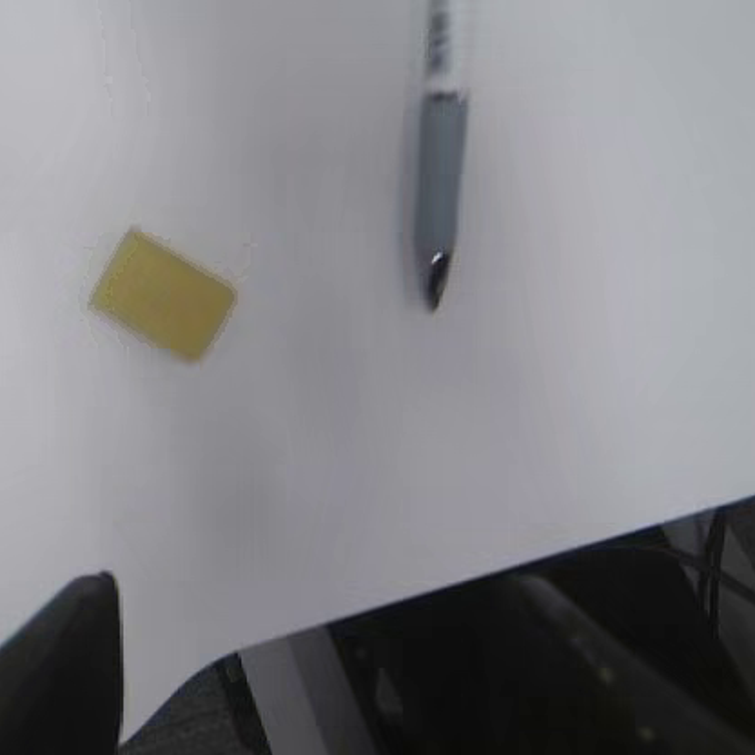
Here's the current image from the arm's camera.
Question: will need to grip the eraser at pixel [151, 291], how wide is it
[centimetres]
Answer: 2.3 centimetres wide.

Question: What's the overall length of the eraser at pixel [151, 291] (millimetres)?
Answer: I'd guess 32 millimetres.

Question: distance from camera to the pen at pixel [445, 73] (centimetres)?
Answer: It's about 21.7 centimetres away.

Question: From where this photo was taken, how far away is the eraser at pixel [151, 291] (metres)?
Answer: Approximately 0.225 metres.

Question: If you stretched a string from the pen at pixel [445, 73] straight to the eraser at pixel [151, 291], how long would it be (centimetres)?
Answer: Around 8.9 centimetres.

